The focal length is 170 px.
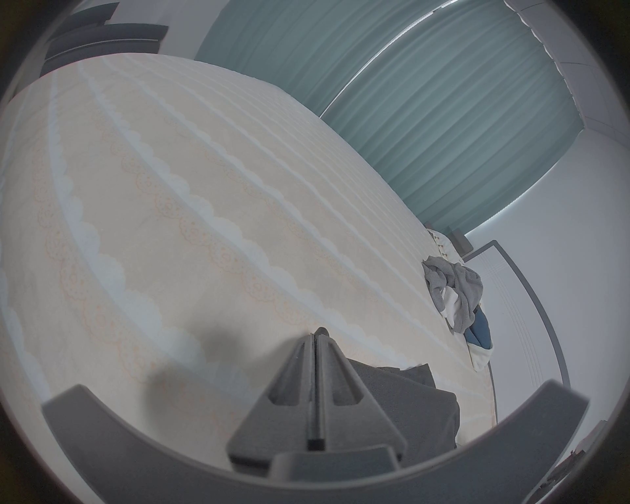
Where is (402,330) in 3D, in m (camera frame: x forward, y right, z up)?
(0.194, 0.114, -0.102)

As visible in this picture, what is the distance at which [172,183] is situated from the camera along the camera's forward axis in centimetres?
10.2

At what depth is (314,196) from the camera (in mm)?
228

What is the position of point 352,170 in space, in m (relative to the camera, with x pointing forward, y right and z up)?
(0.504, 0.123, 0.258)

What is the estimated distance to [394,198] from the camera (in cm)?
83.1

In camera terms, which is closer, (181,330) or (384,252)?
(181,330)

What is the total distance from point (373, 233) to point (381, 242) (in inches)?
0.98

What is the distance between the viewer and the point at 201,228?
10.4 cm

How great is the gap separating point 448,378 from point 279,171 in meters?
0.451

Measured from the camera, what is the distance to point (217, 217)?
0.381ft

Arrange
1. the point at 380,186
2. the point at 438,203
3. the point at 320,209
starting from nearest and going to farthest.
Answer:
1. the point at 320,209
2. the point at 380,186
3. the point at 438,203

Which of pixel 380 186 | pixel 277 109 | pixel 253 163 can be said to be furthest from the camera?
pixel 380 186

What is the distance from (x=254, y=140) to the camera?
21.1cm

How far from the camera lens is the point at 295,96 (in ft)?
3.537

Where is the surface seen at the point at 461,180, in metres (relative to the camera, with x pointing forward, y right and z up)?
(1.094, 1.246, 0.608)

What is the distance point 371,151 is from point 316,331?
57.62 inches

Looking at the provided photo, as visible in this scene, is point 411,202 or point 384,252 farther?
point 411,202

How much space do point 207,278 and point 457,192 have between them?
1.788 m

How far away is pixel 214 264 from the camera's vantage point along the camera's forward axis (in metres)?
0.099

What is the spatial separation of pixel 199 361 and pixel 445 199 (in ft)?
5.864

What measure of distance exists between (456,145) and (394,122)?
0.525 meters

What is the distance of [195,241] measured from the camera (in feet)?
0.320
